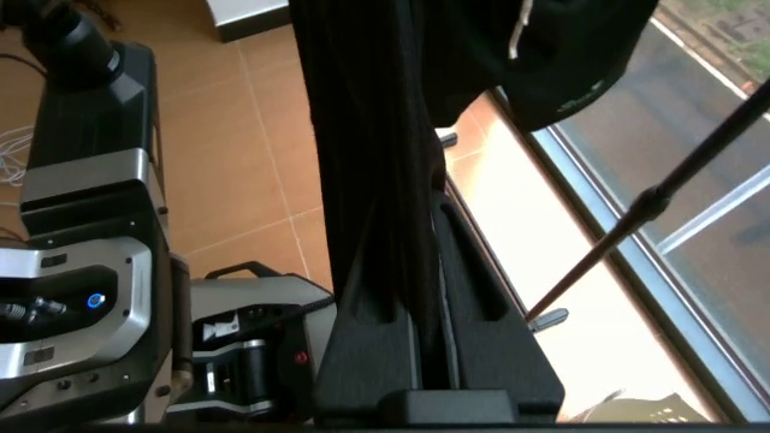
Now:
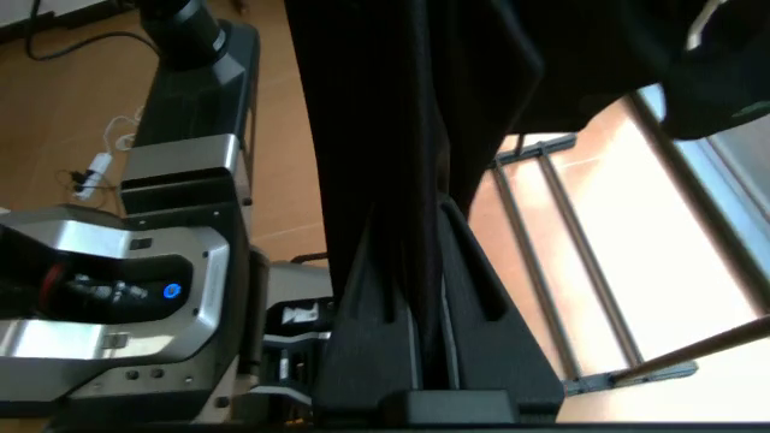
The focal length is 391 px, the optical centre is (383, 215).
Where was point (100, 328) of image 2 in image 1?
[20, 347]
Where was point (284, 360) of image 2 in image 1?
[210, 373]
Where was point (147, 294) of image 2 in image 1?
[67, 307]
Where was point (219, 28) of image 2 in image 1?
[112, 49]
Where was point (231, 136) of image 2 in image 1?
[140, 150]
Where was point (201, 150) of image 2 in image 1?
[109, 165]
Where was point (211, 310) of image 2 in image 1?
[141, 310]
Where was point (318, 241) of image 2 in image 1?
[230, 256]
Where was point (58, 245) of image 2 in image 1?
out of view
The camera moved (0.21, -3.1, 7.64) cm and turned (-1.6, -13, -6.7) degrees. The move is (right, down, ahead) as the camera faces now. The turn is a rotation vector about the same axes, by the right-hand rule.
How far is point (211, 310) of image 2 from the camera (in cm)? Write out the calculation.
Match in image 1: (141, 310)
Lens distortion: small
With the camera's turn undone = (141, 310) rotated by (1.6, 13, 6.7) degrees = (244, 268)
Shift in y = 268 - 310 = -42 px
Pixels from centre = 268 - 215 = 53 px
Depth = (focal length * move down - pixels from centre * move ahead) / shift = (391 * (-3.1) - 53 * 7.64) / (-42) = (-1212.1 - 404.92) / (-42) = -1617.02 / (-42) = 38.5 cm
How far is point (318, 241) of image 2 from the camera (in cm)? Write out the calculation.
Match in image 1: (230, 256)
Lens distortion: small
With the camera's turn undone = (230, 256) rotated by (1.6, 13, 6.7) degrees = (323, 231)
Shift in y = 231 - 241 = -10 px
Pixels from centre = 231 - 215 = 16 px
Depth = (focal length * move down - pixels from centre * move ahead) / shift = (391 * (-3.1) - 16 * 7.64) / (-10) = (-1212.1 - 122.24) / (-10) = -1334.34 / (-10) = 133.4 cm
